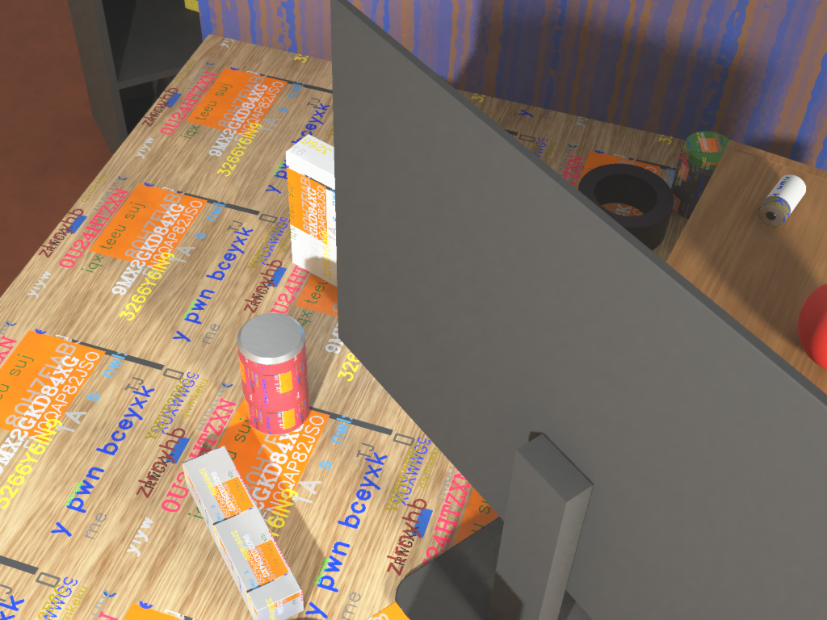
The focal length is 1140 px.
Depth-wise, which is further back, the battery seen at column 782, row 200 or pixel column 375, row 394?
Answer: Pixel column 375, row 394.
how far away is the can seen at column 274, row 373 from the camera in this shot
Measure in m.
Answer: 1.098 meters.
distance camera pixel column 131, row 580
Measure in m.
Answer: 1.059 meters.
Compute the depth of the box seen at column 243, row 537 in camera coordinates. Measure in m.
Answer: 1.051 meters.
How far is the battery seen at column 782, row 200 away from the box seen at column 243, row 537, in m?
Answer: 0.579 meters.
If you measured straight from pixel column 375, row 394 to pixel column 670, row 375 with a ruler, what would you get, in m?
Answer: 0.572 meters.
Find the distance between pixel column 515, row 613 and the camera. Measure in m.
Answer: 0.963 meters.
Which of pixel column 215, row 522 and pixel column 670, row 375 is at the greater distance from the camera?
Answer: Pixel column 215, row 522.
